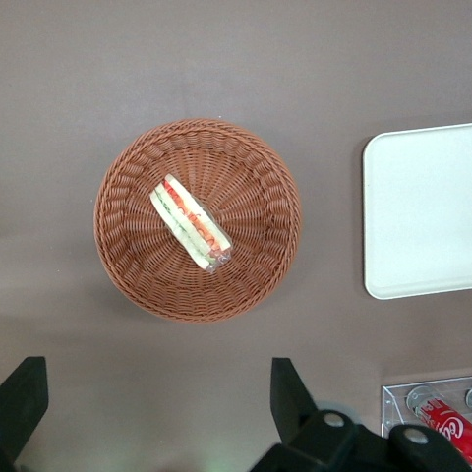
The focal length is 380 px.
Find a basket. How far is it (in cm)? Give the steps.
Pixel: (266, 173)
Endpoints: (93, 220), (300, 220)
Size in pixels = 300 - 93 = 207 px
Real size ≈ 29.0 cm
Distance from the camera = focal length × real size / size in pixels = 380 × 29.0 / 207 = 53.2 cm
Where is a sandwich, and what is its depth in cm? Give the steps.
Pixel: (190, 223)
Endpoints: (174, 236), (205, 211)
Size in pixels = √((205 - 174)² + (236 - 211)²) = 40 px
Real size ≈ 5.2 cm
Distance from the camera = focal length × real size / size in pixels = 380 × 5.2 / 40 = 49.4 cm
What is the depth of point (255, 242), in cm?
58.9
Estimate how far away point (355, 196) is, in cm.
59.1
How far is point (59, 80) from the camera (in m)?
0.540
